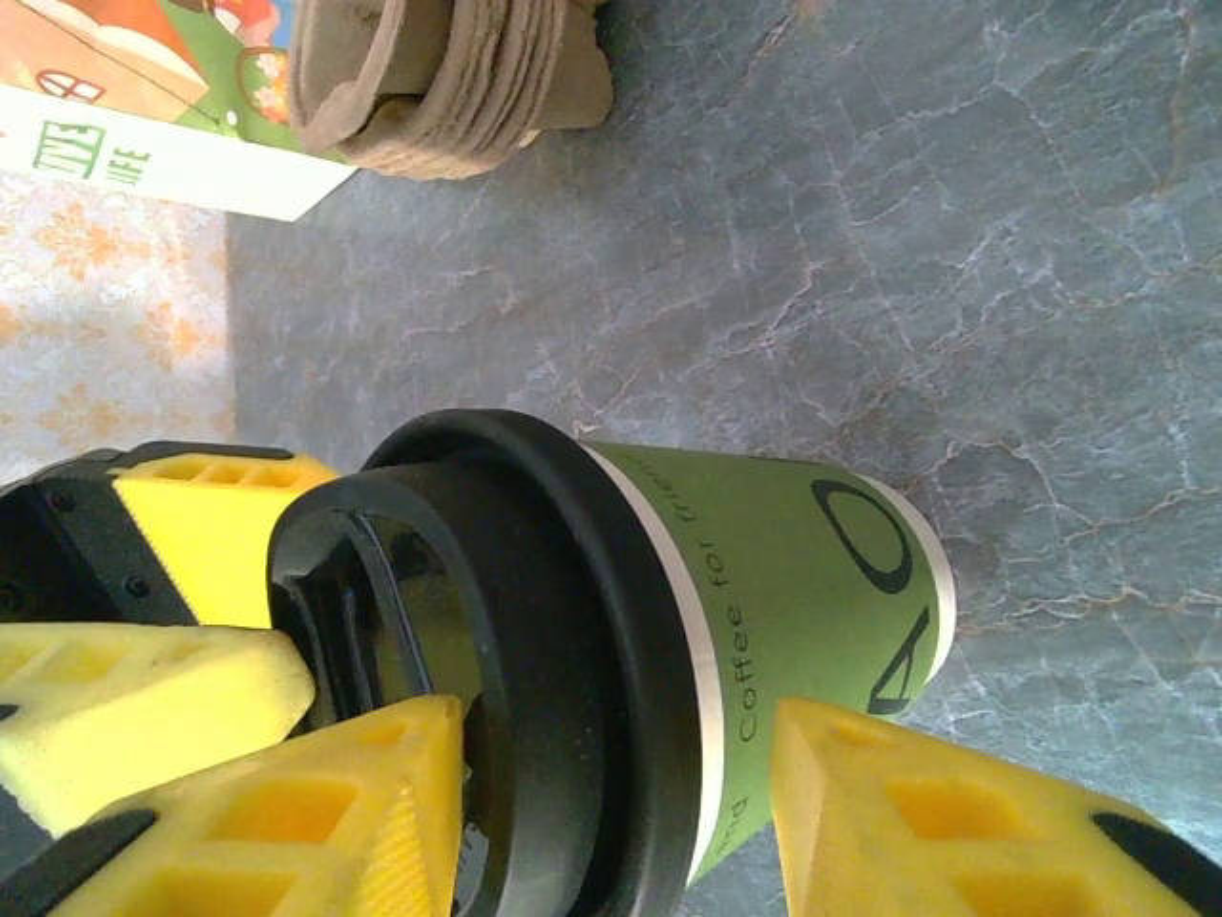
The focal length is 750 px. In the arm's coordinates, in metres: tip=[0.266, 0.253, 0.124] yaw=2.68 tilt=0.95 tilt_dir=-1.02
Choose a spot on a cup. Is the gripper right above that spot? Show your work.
Cup: at (781, 575)
Going straight down, the gripper lands at: (621, 733)
Error right in the picture ≈ -0.003 m
Error up in the picture ≈ 0.015 m
Picture right, in the arm's axes = (cos(yaw), sin(yaw)) = (cos(2.68), sin(2.68)) = (-0.895, 0.445)
Picture up, in the arm's axes = (-sin(yaw), cos(yaw)) = (-0.445, -0.895)
Move = error right × picture right + error up × picture up = -0.003 × (-0.895, 0.445) + 0.015 × (-0.445, -0.895) = (-0.004, -0.015) m
Goal = tip + move = (0.266, 0.253) + (-0.004, -0.015) = (0.262, 0.238) m
Distance to move = √((-0.004)² + (-0.015)²) = 0.016 m
Lined up (within 0.02 m)? 0.016 < 0.02, so yes
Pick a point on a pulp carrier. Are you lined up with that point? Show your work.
Pulp carrier: at (459, 88)
Going straight down, the gripper lands at: (621, 733)
Error right in the picture ≈ -0.110 m
Error up in the picture ≈ 0.132 m
Picture right, in the arm's axes = (cos(yaw), sin(yaw)) = (cos(2.68), sin(2.68)) = (-0.895, 0.445)
Picture up, in the arm's axes = (-sin(yaw), cos(yaw)) = (-0.445, -0.895)
Move = error right × picture right + error up × picture up = -0.110 × (-0.895, 0.445) + 0.132 × (-0.445, -0.895) = (0.040, -0.167) m
Goal = tip + move = (0.266, 0.253) + (0.040, -0.167) = (0.306, 0.086) m
Distance to move = √(0.040² + (-0.167)²) = 0.172 m
Lined up (within 0.02 m)? 0.172 ≥ 0.02, so no
